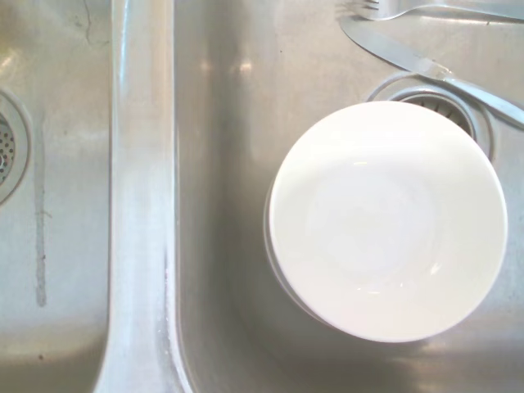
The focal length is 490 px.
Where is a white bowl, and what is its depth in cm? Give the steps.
Pixel: (388, 217)
Opposite edges: (387, 101), (387, 341)
Size in the image = 341 − 101 = 240 px
Physical size ≈ 15.0 cm
Depth = focal length × physical size ÷ size in the image = 490 × 15.0 ÷ 240 = 30.6 cm
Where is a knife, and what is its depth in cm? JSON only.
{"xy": [377, 44], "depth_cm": 41.6}
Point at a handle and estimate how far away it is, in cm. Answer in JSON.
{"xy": [510, 112], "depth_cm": 41.5}
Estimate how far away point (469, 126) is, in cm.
41.5
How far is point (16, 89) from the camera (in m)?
0.407
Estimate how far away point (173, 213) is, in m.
0.215
